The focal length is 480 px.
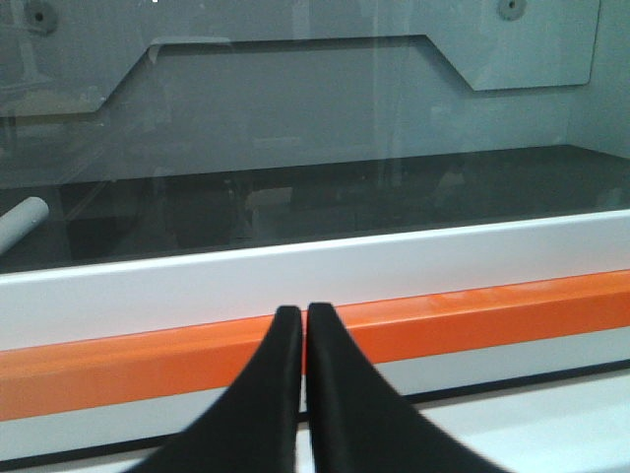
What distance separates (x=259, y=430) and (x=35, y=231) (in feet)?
2.332

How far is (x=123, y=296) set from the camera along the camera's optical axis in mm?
241

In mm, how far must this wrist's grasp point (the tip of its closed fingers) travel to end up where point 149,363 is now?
139

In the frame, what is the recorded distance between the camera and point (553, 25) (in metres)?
0.970

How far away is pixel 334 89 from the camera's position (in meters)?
0.952

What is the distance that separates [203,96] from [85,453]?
74.1 cm

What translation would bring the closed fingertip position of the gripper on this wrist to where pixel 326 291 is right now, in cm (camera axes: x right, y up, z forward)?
(1.2, -1.1, 14.0)

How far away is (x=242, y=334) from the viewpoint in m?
0.245

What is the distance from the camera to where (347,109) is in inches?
38.21

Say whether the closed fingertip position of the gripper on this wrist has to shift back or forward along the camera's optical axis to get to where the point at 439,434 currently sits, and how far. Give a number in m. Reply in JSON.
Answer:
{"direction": "back", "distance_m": 0.053}

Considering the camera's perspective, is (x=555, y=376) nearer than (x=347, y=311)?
No

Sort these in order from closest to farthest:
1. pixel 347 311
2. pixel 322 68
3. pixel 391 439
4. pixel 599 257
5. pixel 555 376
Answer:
1. pixel 391 439
2. pixel 347 311
3. pixel 599 257
4. pixel 555 376
5. pixel 322 68

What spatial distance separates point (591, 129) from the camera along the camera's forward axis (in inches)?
41.15

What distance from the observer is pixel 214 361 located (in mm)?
237

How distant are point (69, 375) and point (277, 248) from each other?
11.3cm

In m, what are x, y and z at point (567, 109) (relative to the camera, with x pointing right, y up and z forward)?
(0.568, 0.227, 1.052)

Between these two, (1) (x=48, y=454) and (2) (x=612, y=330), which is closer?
(1) (x=48, y=454)

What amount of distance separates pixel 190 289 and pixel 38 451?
0.402ft

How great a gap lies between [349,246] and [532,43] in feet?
2.994

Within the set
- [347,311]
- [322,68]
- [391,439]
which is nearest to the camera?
[391,439]

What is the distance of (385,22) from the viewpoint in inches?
35.90

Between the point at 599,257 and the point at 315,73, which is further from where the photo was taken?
the point at 315,73

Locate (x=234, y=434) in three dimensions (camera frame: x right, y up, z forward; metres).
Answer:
(-0.009, -0.030, 0.066)

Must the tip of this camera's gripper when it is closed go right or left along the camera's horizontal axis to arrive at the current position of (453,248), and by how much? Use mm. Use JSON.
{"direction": "right", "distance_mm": 82}

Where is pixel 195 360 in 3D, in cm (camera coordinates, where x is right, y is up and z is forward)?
(-5.2, -7.0, 23.5)

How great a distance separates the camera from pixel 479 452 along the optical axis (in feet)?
0.848

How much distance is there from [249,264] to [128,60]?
2.393 ft
